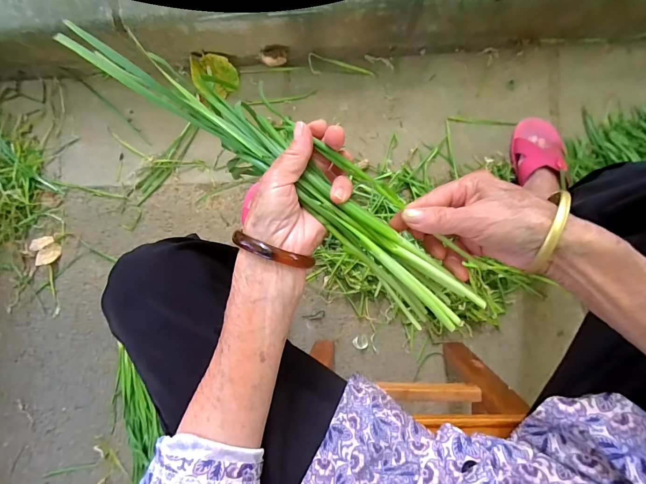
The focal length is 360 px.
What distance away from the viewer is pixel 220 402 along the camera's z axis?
9.23 inches

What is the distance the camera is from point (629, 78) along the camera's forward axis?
69.1 cm

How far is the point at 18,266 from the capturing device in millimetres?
759

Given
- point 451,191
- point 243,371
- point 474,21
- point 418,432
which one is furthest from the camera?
point 474,21

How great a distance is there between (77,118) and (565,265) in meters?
0.899

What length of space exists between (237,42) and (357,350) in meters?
0.634

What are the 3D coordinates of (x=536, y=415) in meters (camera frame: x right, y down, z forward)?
(0.181, 0.147, 0.303)

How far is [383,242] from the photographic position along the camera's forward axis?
272 millimetres

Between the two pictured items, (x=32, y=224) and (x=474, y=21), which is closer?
(x=474, y=21)

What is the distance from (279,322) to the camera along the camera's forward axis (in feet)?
0.814

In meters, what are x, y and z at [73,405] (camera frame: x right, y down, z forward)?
(-0.530, 0.348, 0.759)

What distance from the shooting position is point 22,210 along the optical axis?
74.5 cm

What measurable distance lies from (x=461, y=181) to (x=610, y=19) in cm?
66.6

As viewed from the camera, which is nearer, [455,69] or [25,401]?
[455,69]

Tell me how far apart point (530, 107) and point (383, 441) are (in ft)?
2.176

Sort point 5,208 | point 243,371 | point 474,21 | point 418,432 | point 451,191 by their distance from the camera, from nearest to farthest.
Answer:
point 243,371 → point 451,191 → point 418,432 → point 474,21 → point 5,208

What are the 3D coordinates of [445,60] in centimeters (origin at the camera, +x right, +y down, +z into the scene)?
(23.9, -35.5, 69.8)

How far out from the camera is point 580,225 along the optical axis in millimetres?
223

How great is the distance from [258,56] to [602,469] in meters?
0.789

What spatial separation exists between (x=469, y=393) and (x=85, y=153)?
84.4cm

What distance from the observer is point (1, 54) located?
2.210ft

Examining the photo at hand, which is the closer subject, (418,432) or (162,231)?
(418,432)

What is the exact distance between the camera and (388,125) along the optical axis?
0.699 meters
